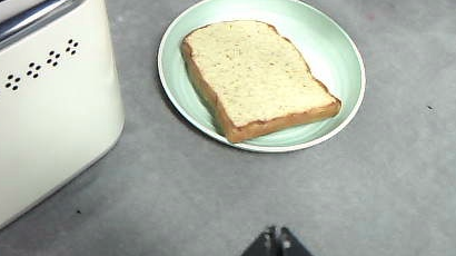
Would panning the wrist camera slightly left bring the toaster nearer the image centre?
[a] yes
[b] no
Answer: a
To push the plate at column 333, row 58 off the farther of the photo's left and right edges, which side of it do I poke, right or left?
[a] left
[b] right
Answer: b
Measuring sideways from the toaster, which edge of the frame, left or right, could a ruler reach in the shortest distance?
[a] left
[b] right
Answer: a
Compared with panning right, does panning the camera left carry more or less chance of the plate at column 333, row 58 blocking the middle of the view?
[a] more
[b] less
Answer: b
